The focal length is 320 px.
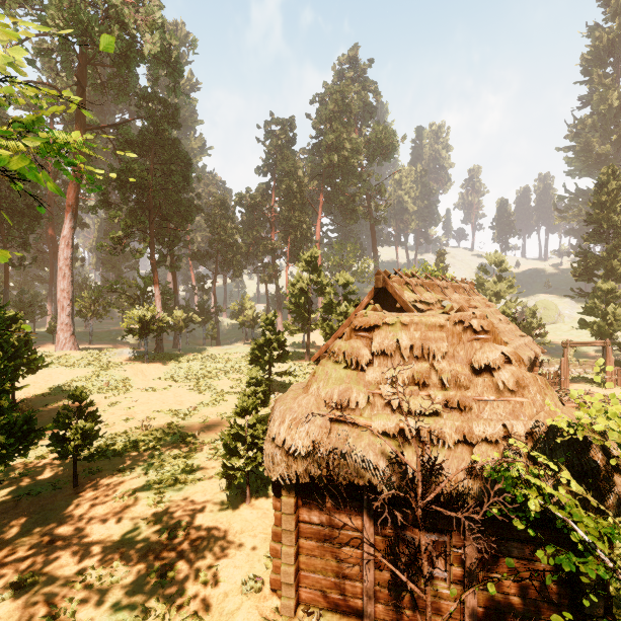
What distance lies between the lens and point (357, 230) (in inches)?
2838

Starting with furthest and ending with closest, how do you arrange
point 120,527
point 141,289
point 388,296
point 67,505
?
point 141,289
point 388,296
point 67,505
point 120,527

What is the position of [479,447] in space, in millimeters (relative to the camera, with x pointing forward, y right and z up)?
(6145, 3189, -2574)

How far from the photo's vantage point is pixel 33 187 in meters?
36.5

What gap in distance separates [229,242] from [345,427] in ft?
157

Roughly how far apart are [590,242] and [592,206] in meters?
4.59

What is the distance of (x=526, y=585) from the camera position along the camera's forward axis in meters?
6.31

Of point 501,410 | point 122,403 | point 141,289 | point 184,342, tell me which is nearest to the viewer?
point 501,410

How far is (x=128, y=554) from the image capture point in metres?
9.21

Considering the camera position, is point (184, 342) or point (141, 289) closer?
point (141, 289)

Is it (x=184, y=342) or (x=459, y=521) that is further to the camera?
(x=184, y=342)

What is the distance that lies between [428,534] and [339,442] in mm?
2740

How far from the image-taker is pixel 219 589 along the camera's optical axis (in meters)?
7.94

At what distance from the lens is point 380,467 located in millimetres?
6199

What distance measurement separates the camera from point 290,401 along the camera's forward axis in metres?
7.42

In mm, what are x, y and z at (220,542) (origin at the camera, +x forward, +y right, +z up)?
(9436, -2605, -6681)

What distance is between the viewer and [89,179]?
719cm

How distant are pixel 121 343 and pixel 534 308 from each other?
5361cm

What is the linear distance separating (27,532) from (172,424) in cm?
816

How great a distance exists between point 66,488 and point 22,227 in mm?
38813

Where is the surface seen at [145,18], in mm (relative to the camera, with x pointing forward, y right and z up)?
(30249, -15583, 27539)

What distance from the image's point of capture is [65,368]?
90.4ft

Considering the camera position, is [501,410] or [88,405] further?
[88,405]
